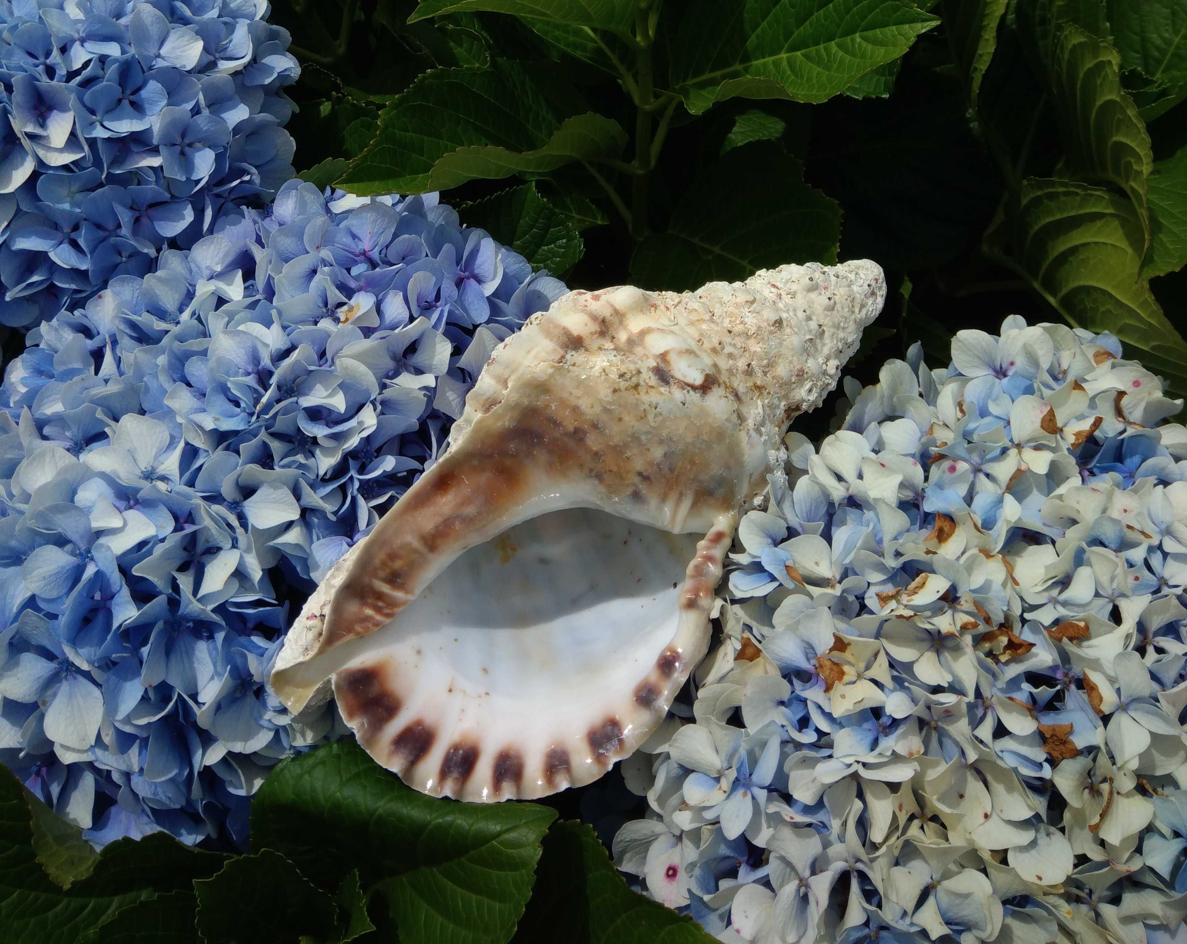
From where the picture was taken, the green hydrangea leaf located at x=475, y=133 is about 0.703 m away.
